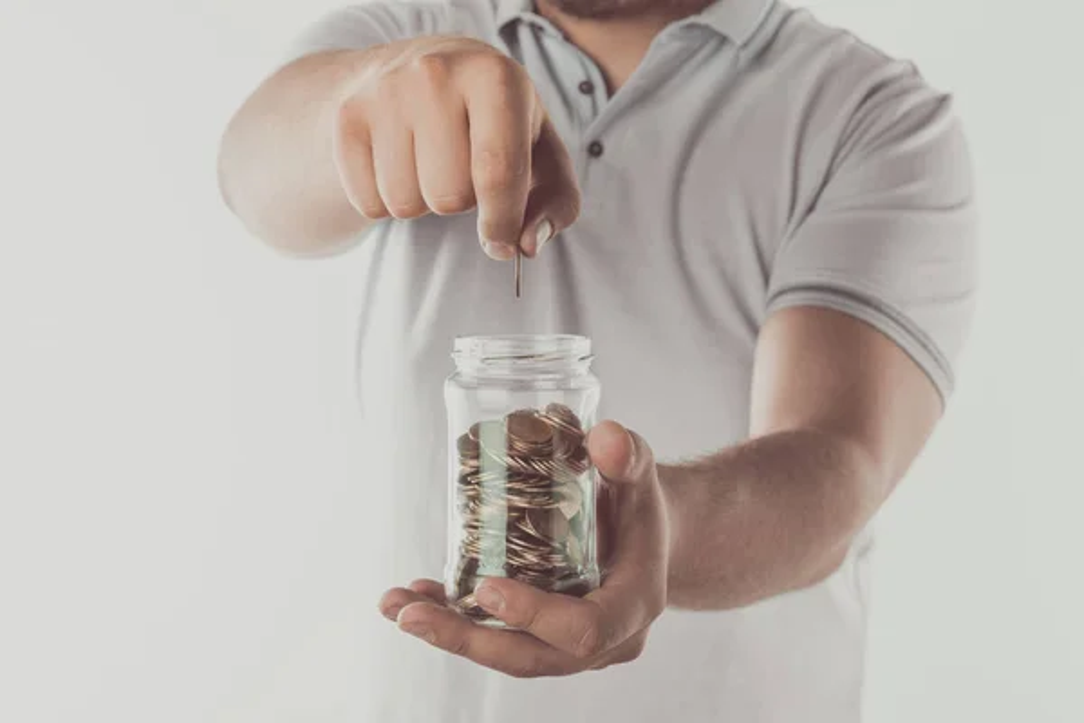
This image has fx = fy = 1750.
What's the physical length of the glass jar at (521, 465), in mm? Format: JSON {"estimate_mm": 140}
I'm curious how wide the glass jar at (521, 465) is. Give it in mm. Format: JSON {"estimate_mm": 71}
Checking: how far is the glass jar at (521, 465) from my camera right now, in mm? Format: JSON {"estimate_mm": 840}
